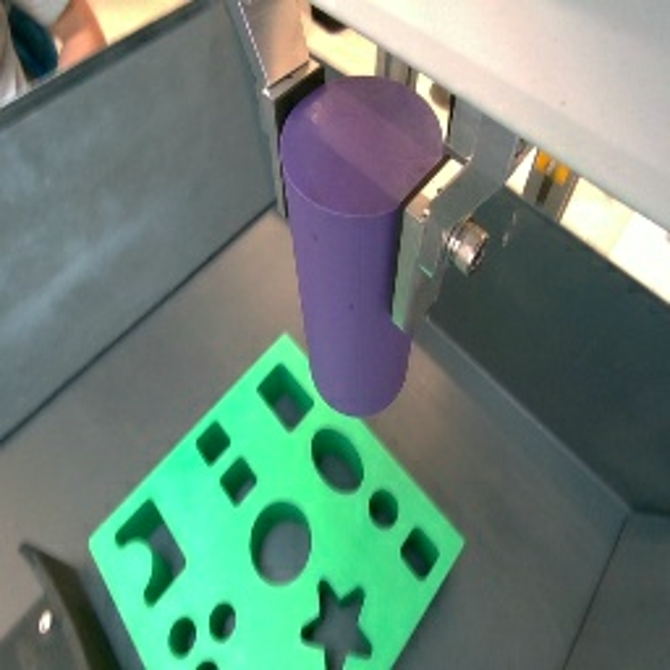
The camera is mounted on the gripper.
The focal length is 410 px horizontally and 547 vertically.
Measured from the camera, point [244, 294] is 527 mm away.
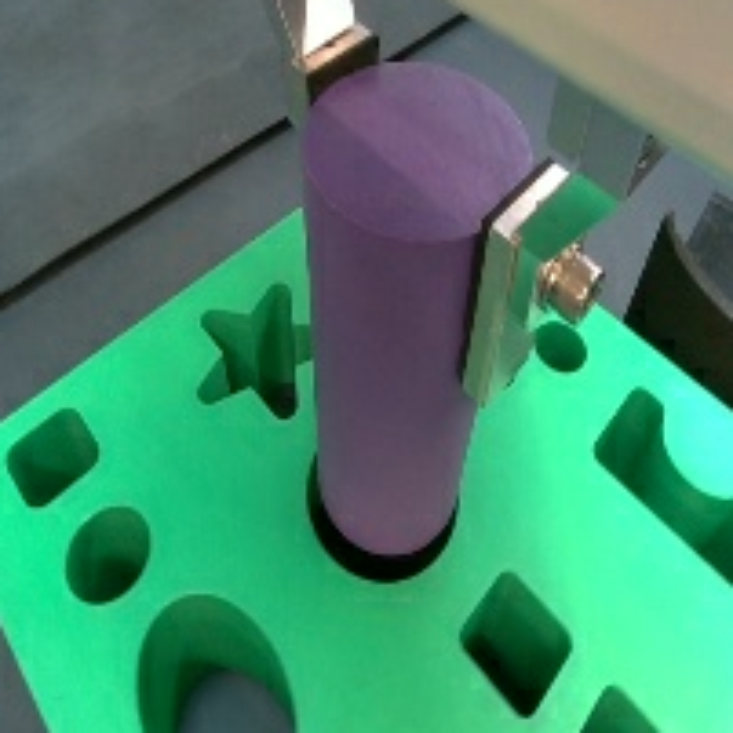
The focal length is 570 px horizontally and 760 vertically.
Measured from the camera, point [570, 680] is 167 mm away.
